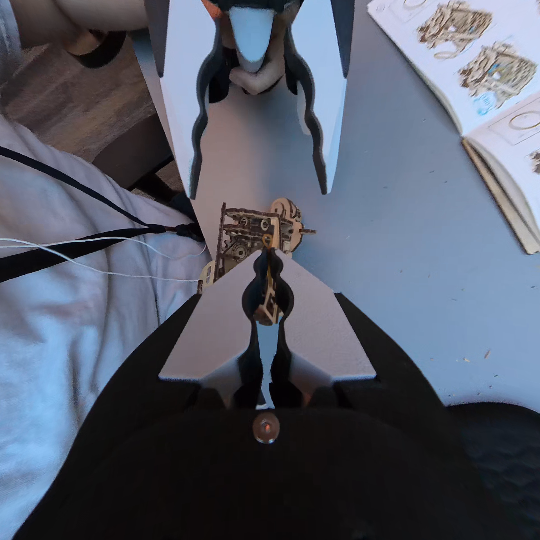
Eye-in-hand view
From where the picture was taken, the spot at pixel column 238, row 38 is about 14.3 cm away.
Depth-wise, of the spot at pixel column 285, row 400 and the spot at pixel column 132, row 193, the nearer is the spot at pixel column 285, row 400.
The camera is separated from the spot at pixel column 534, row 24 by 17.2 cm.
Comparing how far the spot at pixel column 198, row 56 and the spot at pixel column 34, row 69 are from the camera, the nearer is the spot at pixel column 198, row 56.
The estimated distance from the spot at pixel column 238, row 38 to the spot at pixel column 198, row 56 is 4.1 cm.
